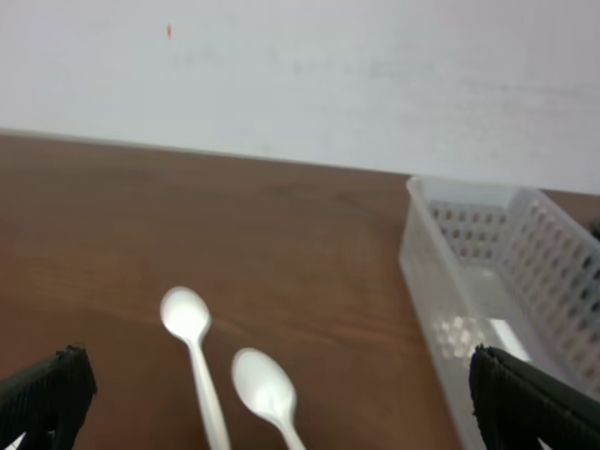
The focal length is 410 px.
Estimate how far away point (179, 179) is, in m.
0.537
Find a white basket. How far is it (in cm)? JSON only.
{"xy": [521, 289], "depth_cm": 37.3}
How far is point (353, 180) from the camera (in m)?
0.578
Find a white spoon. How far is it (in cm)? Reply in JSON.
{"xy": [264, 386], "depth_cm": 27.9}
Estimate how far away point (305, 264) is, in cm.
40.5
